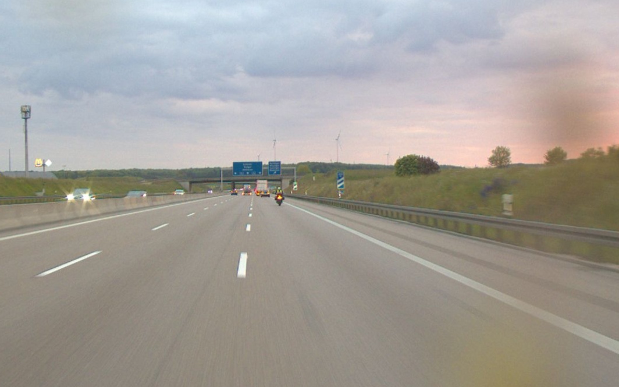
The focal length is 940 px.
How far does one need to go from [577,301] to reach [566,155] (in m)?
25.5

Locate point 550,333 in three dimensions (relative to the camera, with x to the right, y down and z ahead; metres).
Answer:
(2.53, 1.40, 10.01)

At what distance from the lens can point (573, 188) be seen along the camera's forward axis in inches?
1243

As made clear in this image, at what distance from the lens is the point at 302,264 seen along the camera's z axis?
60.7 feet

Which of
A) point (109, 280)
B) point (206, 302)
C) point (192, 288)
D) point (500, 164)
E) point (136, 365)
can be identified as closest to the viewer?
point (136, 365)

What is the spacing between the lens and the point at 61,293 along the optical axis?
13.3 m

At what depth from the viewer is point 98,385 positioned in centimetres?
717

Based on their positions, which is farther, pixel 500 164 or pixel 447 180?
pixel 447 180

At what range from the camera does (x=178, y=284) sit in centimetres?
1442

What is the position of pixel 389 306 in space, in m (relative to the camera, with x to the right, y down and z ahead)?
(1.03, 1.39, 12.19)

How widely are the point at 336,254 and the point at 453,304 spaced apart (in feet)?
29.2

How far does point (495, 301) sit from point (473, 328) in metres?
2.80

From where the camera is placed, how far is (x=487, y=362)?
27.1 ft

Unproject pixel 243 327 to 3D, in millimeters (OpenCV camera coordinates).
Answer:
(-713, 1373, 10130)

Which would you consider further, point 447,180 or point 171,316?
point 447,180

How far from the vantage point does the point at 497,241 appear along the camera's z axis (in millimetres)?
27134

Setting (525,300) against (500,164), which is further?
(500,164)

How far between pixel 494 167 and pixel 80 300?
122ft

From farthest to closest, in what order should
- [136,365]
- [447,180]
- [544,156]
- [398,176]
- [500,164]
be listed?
[398,176] → [447,180] → [500,164] → [544,156] → [136,365]

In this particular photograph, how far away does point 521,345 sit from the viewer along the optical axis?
924 cm

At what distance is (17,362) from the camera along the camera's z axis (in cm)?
801

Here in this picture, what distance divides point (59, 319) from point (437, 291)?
18.8 feet

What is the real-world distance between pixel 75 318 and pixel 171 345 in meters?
2.22
